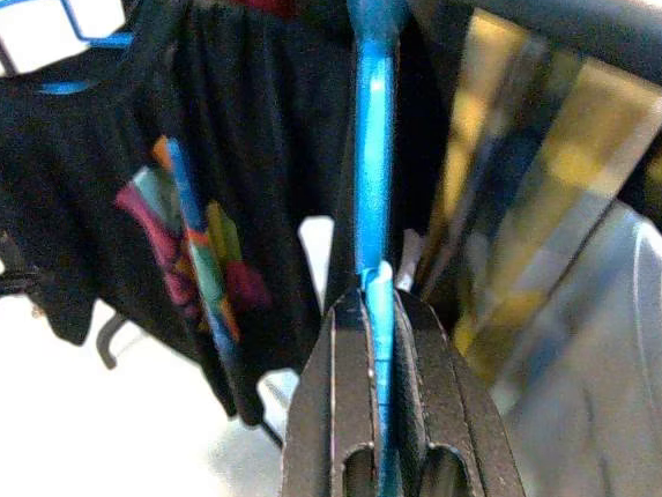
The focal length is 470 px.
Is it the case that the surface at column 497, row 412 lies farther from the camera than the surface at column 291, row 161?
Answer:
no
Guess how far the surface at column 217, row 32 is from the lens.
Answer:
The distance from the camera to the surface at column 217, row 32 comes out to 284 millimeters.
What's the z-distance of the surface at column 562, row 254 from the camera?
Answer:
The range from the camera to the surface at column 562, row 254 is 207 millimeters.
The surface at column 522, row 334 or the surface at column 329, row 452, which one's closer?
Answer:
Of the surface at column 329, row 452 and the surface at column 522, row 334, the one in front from the camera's view is the surface at column 329, row 452.
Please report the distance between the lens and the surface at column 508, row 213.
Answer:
The surface at column 508, row 213 lies at roughly 222 millimeters from the camera.
